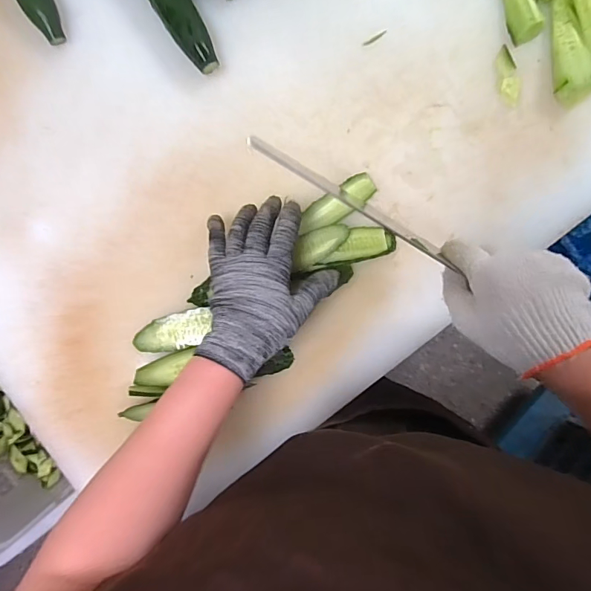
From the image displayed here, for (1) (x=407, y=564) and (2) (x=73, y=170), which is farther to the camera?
(2) (x=73, y=170)

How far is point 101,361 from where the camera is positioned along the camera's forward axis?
0.451 meters

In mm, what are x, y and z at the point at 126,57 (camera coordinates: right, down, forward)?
(-190, -267, 458)

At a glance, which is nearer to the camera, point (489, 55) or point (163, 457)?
point (163, 457)

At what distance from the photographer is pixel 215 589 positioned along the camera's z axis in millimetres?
188

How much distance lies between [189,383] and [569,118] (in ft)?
1.579

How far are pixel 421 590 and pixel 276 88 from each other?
0.451m

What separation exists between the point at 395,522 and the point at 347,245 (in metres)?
0.284

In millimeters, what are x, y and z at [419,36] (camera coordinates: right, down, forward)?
(134, -286, 468)

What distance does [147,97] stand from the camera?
461 millimetres

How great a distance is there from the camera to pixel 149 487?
29.4 cm

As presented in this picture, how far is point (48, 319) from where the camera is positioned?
1.471 ft

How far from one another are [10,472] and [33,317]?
2.091 feet

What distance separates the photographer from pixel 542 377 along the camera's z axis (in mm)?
324

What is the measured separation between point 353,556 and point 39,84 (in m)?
0.532

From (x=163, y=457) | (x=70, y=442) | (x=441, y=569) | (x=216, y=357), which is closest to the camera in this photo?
(x=441, y=569)

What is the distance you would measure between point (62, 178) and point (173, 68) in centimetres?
17.1

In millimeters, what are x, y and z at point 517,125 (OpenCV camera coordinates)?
(237, -186, 471)

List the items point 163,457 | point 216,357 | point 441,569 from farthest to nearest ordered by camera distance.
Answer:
point 216,357 > point 163,457 > point 441,569

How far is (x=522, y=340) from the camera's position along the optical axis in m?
0.312

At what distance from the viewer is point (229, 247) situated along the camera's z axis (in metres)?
0.387

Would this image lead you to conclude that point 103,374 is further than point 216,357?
Yes

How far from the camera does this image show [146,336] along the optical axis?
0.448 m
